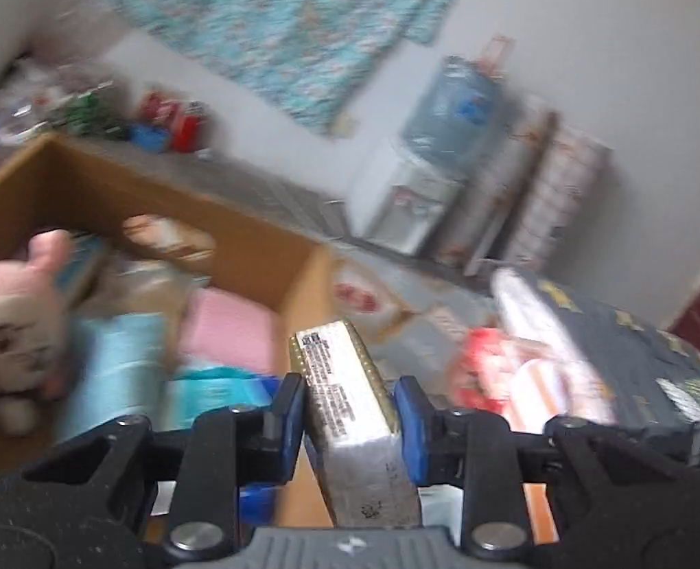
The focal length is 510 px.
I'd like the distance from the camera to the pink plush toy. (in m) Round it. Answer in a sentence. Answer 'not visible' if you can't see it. It's 0.3 metres away.
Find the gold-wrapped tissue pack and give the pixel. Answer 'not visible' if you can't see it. [345, 389]
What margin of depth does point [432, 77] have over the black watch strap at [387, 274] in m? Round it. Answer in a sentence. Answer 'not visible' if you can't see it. not visible
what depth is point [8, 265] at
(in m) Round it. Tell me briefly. About 0.3 metres.
